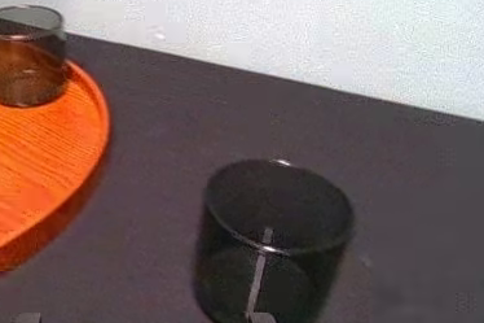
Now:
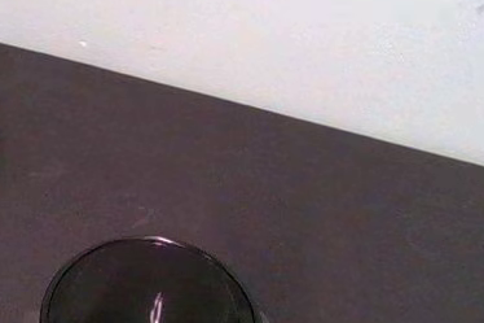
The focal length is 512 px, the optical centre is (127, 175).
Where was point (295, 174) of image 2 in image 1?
[349, 131]
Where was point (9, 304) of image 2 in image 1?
[149, 215]
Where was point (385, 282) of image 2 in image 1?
[427, 202]
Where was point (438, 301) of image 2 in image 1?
[469, 214]
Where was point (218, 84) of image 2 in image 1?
[277, 66]
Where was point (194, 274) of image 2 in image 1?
[298, 175]
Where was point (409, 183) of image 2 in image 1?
[442, 137]
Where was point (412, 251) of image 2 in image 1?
[447, 182]
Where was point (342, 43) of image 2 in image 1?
[383, 28]
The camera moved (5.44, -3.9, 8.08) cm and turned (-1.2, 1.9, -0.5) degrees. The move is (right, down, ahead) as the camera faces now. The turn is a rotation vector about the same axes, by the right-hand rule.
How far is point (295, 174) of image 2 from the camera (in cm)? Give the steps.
In image 1: (349, 131)
Lens distortion: small
With the camera's turn undone = (349, 131) rotated by (1.2, -1.9, 0.5) degrees = (330, 123)
Disparity in y = 123 − 174 = -51 px
Pixels from centre = 123 − 175 = -52 px
Depth = (focal length × move down − pixels from centre × move ahead) ÷ disparity = (512 × (-3.9) − (-52) × 8.08) ÷ (-51) = (-1996.8 − (-420.16)) ÷ (-51) = -1576.64 ÷ (-51) = 30.9 cm
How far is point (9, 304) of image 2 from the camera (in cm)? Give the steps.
In image 1: (149, 215)
Lens distortion: small
With the camera's turn undone = (149, 215) rotated by (1.2, -1.9, 0.5) degrees = (132, 204)
Disparity in x = 132 − 9 = 123 px
Pixels from centre = 132 − 127 = 5 px
Depth = (focal length × move right − pixels from centre × move ahead) ÷ disparity = (512 × 5.44 − 5 × 8.08) ÷ 123 = (2785.28 − 40.4) ÷ 123 = 2744.88 ÷ 123 = 22.3 cm
